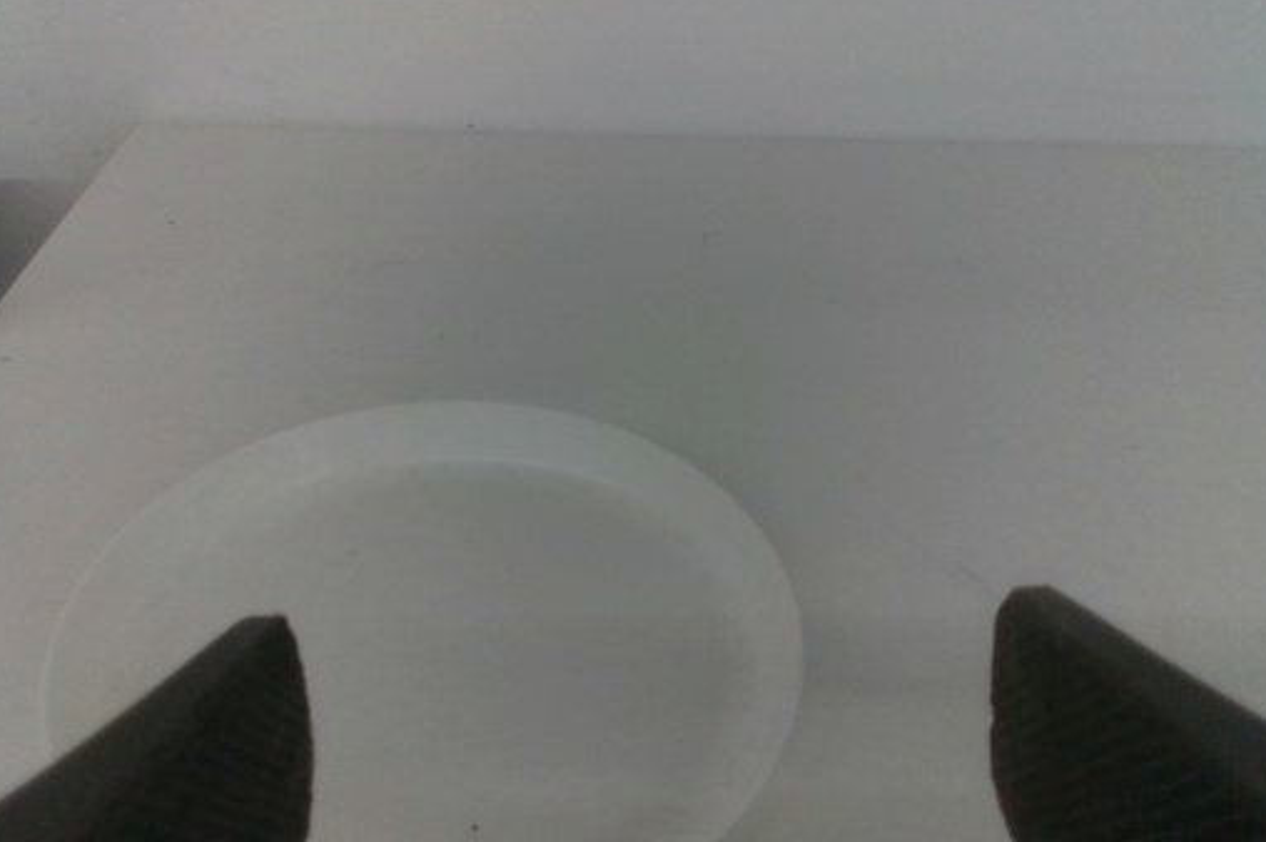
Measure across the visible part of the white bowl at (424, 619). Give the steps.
True span: about 19.8 cm
Edge pixels: (66, 621), (798, 621)
Span in pixels = 798 - 66 = 732 px
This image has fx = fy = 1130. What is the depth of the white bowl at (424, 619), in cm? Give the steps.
Depth = focal length * true span / span in pixels = 1130 * 19.8 / 732 = 30.6 cm
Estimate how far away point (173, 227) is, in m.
0.53
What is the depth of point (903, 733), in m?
0.30
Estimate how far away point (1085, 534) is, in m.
0.37
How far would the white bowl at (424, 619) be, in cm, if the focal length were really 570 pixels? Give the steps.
Depth = focal length * true span / span in pixels = 570 * 19.8 / 732 = 15.4 cm
